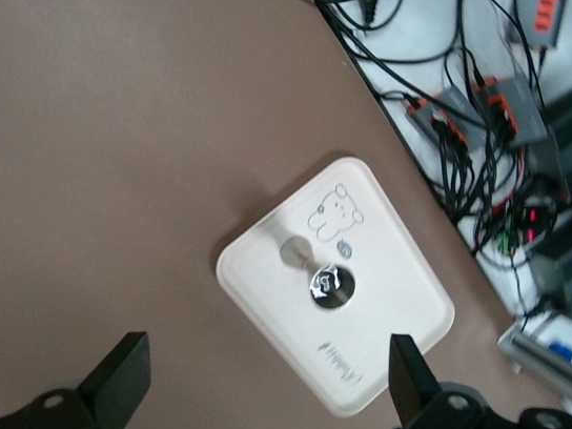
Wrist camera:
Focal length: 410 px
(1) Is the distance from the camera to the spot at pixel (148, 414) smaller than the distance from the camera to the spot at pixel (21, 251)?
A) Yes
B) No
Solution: B
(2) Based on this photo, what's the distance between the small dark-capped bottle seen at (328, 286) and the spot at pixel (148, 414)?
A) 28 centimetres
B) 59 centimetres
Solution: A
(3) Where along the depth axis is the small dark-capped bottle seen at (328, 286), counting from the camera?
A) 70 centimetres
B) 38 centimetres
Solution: B
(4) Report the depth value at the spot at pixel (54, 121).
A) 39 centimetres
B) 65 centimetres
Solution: A
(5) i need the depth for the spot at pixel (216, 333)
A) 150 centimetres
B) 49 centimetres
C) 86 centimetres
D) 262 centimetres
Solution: B
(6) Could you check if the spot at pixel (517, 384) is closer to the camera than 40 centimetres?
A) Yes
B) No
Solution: B
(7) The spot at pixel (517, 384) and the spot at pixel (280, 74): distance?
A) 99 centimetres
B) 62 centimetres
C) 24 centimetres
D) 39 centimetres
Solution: B
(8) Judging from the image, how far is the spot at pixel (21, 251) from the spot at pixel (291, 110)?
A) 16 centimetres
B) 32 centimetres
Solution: B
